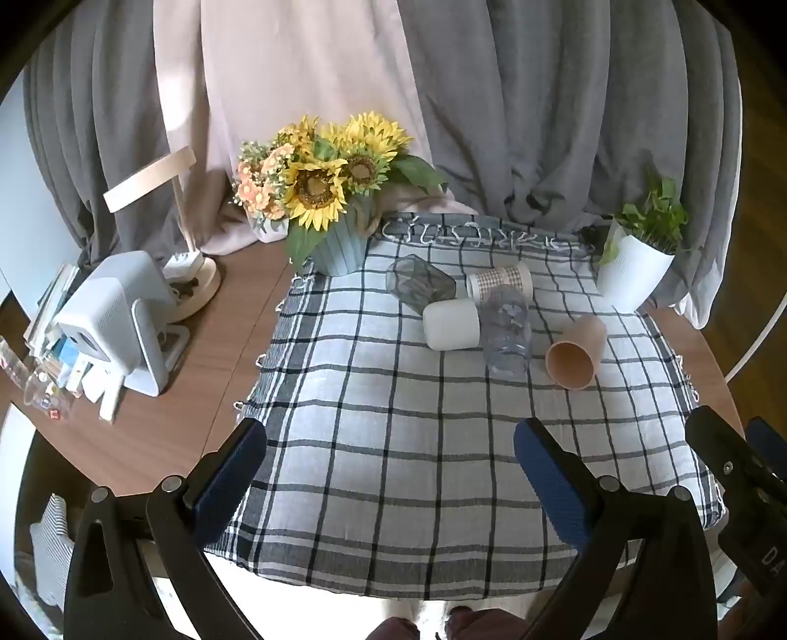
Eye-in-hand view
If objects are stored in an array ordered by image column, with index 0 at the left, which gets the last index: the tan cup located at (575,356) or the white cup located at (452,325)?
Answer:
the tan cup
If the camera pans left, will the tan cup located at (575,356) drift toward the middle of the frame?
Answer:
no
